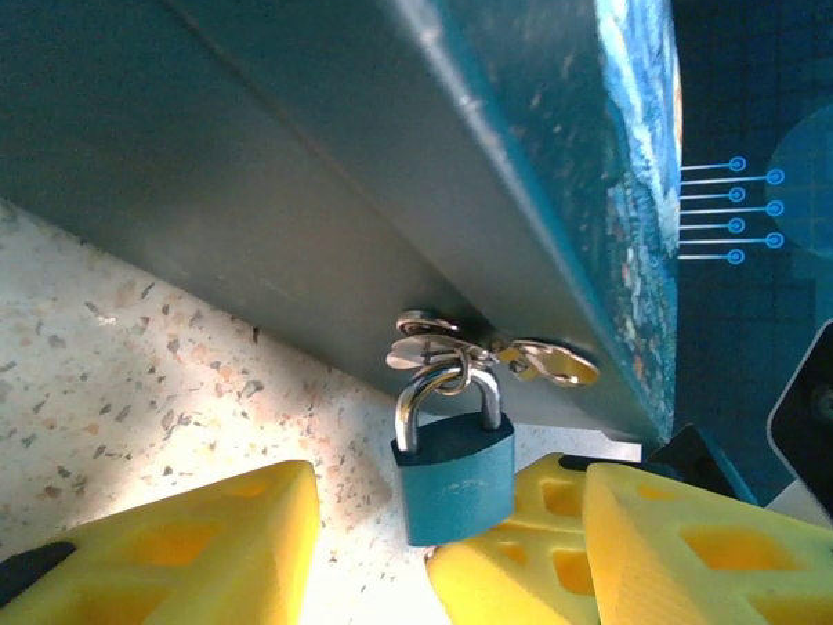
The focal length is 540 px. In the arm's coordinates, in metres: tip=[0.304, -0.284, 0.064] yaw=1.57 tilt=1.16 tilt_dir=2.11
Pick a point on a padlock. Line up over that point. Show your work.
Padlock: pixel (456, 476)
Where the gripper would land: (403, 481)
Gap right in the picture: about 0.009 m
Gap up in the picture: about -0.001 m
Picture right, in the arm's axes = (cos(yaw), sin(yaw)) = (cos(1.57), sin(1.57)) = (0.001, 1.000)
Picture up, in the arm's axes = (-sin(yaw), cos(yaw)) = (-1.000, 0.001)
Move = gap right * picture right + gap up * picture up = 0.009 * (0.001, 1.000) + (-0.001) * (-1.000, 0.001) = (0.001, 0.009) m
New position = tip + move = (0.304, -0.284) + (0.001, 0.009) = (0.305, -0.275) m
Distance to move = sqrt(0.001^2 + 0.009^2) = 0.009 m
Lined up to begin with (within 0.02 m)? 0.009 < 0.02, so yes
